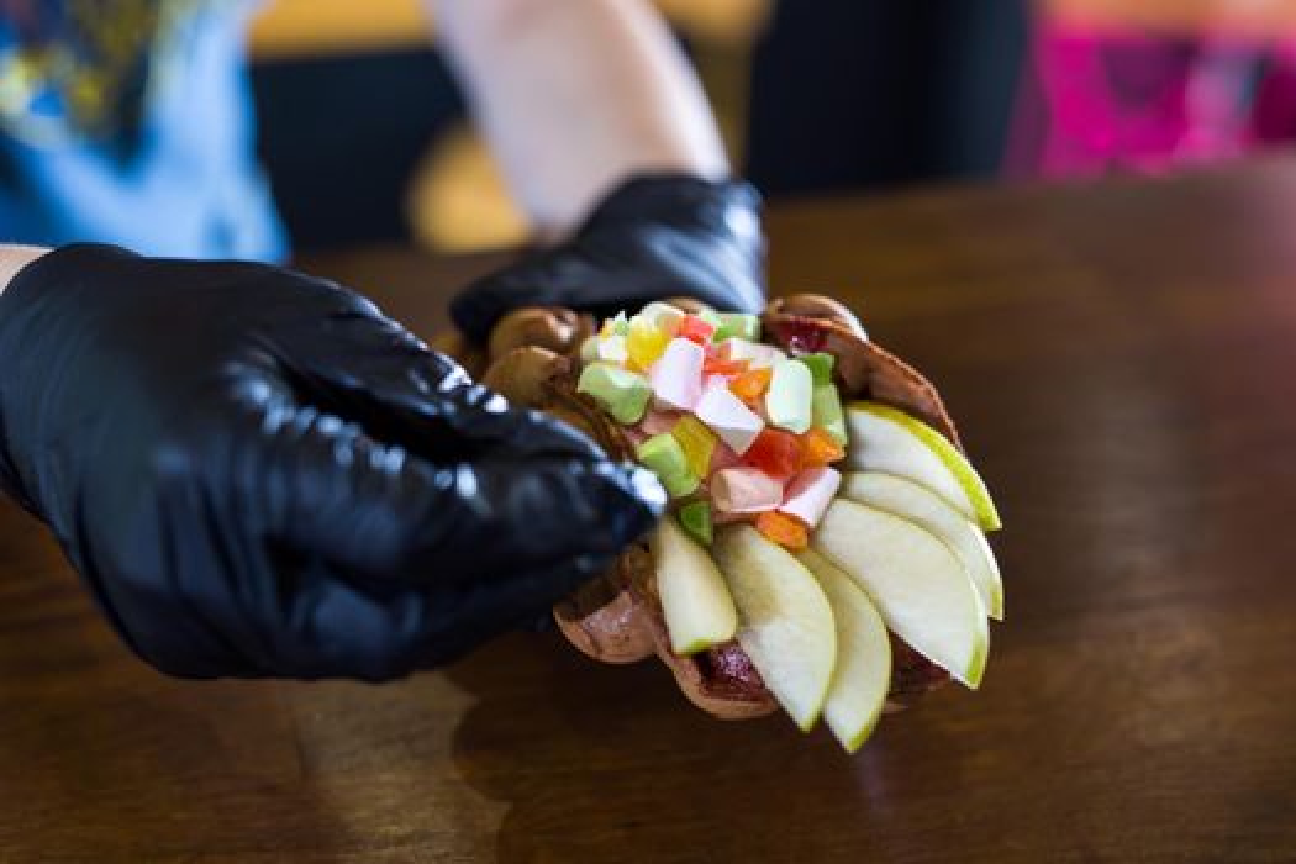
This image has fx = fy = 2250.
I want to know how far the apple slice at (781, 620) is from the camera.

Close to 57.4 centimeters.

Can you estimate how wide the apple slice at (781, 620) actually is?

Probably around 2.4 centimeters.

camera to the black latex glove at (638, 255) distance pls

69.5 centimeters, roughly.

